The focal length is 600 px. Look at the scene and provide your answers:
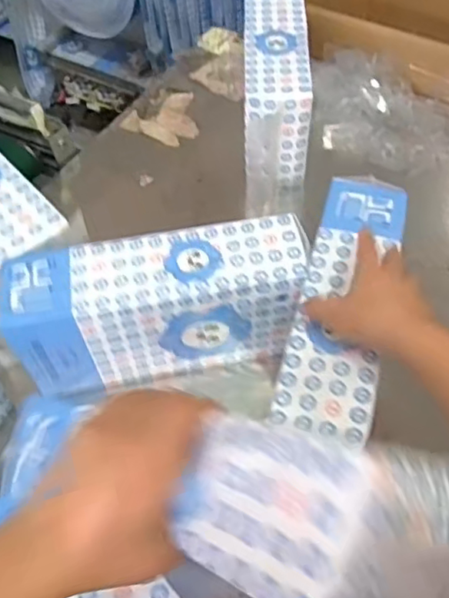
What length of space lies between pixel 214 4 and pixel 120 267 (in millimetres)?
1216

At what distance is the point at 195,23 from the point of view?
1665 millimetres

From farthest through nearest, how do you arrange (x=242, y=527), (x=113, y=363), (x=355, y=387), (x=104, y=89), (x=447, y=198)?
(x=104, y=89), (x=447, y=198), (x=113, y=363), (x=355, y=387), (x=242, y=527)

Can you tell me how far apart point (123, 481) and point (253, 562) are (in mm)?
82

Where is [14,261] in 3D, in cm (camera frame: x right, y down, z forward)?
(-22.0, -3.9, 63.8)

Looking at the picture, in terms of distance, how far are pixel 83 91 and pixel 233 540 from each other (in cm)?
199.2

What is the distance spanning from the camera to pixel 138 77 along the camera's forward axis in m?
1.998

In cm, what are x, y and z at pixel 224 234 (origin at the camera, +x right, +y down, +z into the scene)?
(0.1, -6.9, 64.7)

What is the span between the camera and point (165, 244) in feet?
2.103

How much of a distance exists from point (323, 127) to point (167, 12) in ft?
3.132

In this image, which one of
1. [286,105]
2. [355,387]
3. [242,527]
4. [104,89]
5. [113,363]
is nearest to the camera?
[242,527]

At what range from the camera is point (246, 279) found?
612mm

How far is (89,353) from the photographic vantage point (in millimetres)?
657

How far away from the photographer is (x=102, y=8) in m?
1.845

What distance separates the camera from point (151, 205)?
0.875 metres

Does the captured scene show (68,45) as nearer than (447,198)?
No

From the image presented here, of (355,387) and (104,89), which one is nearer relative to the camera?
(355,387)

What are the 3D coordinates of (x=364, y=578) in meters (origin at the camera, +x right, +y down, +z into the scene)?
(0.066, 0.131, 0.276)

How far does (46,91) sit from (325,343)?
1930mm

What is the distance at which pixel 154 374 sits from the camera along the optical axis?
72.5 centimetres

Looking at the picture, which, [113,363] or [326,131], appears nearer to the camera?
[113,363]

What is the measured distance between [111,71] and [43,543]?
2001 mm

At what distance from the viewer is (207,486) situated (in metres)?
0.321
